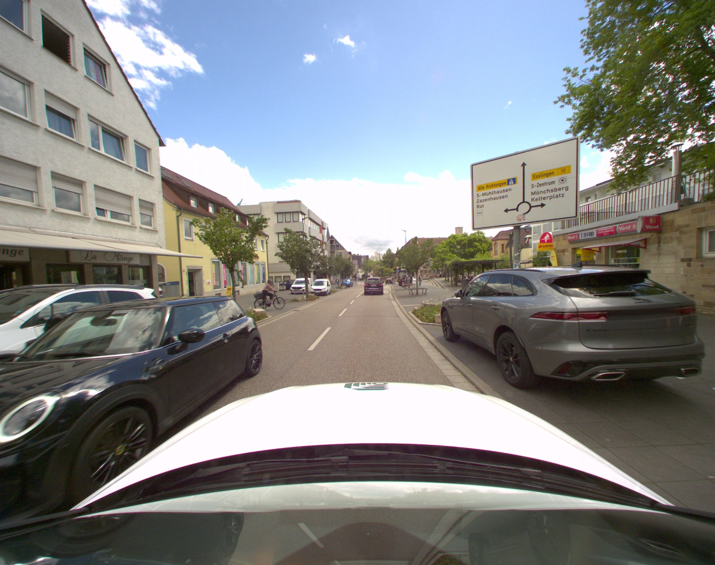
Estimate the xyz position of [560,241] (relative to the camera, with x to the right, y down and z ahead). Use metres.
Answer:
(10.70, -2.12, 14.49)

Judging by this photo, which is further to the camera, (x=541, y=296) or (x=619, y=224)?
(x=619, y=224)

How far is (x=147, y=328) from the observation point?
4.02 m

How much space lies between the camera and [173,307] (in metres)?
3.36

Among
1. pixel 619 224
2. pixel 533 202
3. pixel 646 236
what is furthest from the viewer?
pixel 619 224

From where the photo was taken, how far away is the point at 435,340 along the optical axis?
6681 mm

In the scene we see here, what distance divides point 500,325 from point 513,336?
0.43m

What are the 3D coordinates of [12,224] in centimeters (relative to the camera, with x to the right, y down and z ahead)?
(-1042, -166, 795)

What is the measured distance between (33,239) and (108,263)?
13.4ft

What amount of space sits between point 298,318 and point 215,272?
1763 centimetres

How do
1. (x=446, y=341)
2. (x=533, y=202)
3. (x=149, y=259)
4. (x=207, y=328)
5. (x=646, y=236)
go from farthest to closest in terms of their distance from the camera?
(x=149, y=259) > (x=646, y=236) > (x=533, y=202) > (x=446, y=341) > (x=207, y=328)

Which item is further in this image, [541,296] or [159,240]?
[159,240]

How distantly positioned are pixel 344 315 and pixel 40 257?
421 inches

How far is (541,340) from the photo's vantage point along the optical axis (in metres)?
3.21

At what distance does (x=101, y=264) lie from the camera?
11.1 metres

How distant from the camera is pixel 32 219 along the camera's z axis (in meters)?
8.42

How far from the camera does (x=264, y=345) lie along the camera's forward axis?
495cm

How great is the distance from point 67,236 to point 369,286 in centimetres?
1983

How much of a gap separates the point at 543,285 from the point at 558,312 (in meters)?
0.40

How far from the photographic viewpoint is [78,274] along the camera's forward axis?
473 inches

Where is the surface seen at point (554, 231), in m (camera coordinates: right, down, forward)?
(10.67, -2.74, 14.88)

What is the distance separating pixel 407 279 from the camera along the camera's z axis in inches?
1540

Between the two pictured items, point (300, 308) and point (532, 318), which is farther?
point (300, 308)
